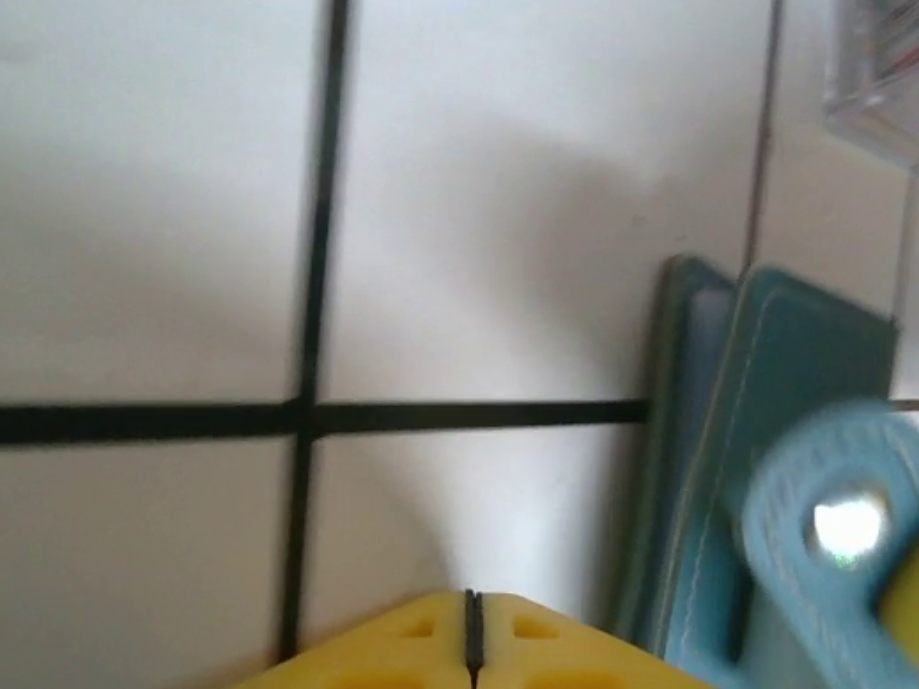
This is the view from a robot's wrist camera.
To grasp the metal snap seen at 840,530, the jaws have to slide right.
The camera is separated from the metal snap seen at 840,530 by 0.07 meters.
